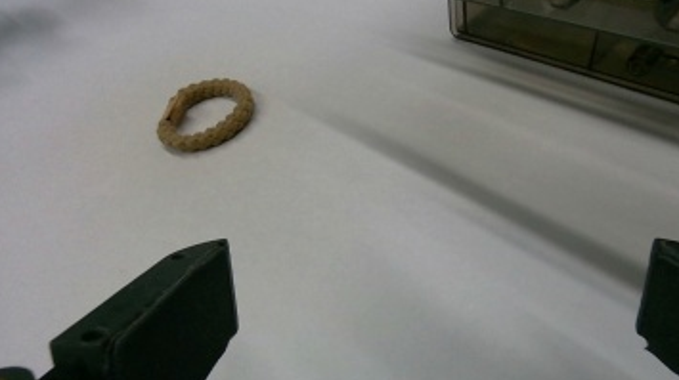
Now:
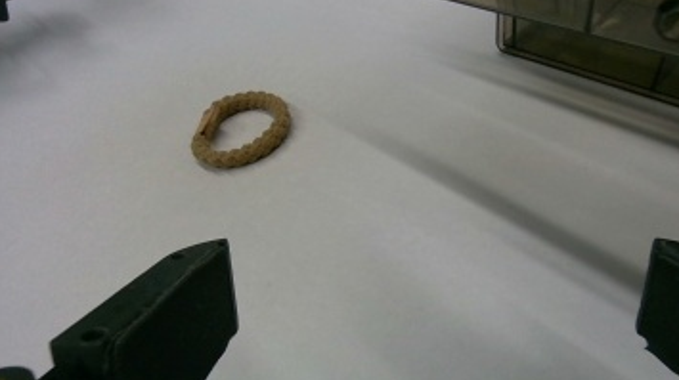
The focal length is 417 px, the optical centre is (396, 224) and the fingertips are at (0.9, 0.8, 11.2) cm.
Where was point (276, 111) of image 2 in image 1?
[239, 97]
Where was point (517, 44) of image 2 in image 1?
[468, 30]
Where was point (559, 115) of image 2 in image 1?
[506, 95]
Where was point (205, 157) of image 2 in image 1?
[170, 141]
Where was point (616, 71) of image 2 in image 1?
[558, 52]
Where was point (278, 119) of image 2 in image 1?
[240, 104]
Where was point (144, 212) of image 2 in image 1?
[111, 196]
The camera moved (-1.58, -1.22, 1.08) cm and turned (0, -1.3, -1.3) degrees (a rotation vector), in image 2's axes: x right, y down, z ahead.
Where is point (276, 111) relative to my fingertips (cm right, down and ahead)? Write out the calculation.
In image 1: (239, 97)
Lens distortion: small
Without the rotation = (239, 97) rotated by (0, 1.3, 1.3) degrees = (253, 95)
Parallax in x = 253 - 276 = -23 px
Pixels from centre = 253 - 396 = -143 px
Depth = (focal length × move right - pixels from centre × move ahead) / parallax = (417 × (-1.58) - (-143) × 1.08) / (-23) = (-658.86 - (-154.44)) / (-23) = -504.42 / (-23) = 21.9 cm
Right of the camera = (x - centre x) × depth / focal length = (276 - 396) × 21.9 / 417 = -6.3 cm
Down from the camera = (y - centre y) × depth / focal length = (111 - 224) × 21.9 / 417 = -5.9 cm
From the fingertips = (right, down, depth) - fingertips = (-6.3, -5.9, 21.9) - (0.9, 0.8, 11.2) = (-7.2, -6.7, 10.7) cm
Would the fingertips close on that exact spot? no
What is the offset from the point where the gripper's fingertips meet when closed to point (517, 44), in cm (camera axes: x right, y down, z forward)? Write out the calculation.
In image 1: (468, 30)
Lens distortion: small
Without the rotation = (468, 30) rotated by (0, 1.3, 1.3) degrees = (482, 31)
Parallax in x = 482 - 517 = -35 px
Pixels from centre = 482 - 396 = 86 px
Depth = (focal length × move right - pixels from centre × move ahead) / parallax = (417 × (-1.58) - 86 × 1.08) / (-35) = (-658.86 - 92.88) / (-35) = -751.74 / (-35) = 21.5 cm
Right of the camera = (x - centre x) × depth / focal length = (517 - 396) × 21.5 / 417 = 6.2 cm
Down from the camera = (y - centre y) × depth / focal length = (44 - 224) × 21.5 / 417 = -9.3 cm
From the fingertips = (right, down, depth) - fingertips = (6.2, -9.3, 21.5) - (0.9, 0.8, 11.2) = (5.3, -10.1, 10.3) cm
Would the fingertips close on that exact spot? no
